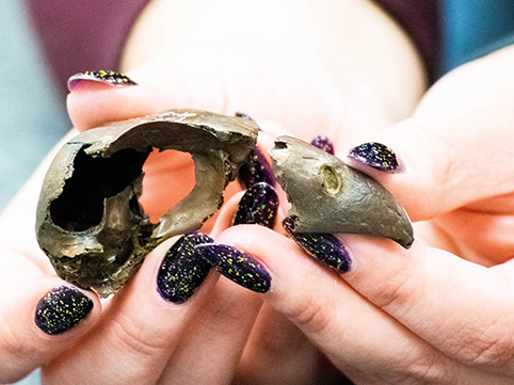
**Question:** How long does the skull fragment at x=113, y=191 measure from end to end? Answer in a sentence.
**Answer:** I'd guess 51 mm.

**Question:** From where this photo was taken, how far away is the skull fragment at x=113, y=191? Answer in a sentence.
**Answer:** It's 242 mm away.

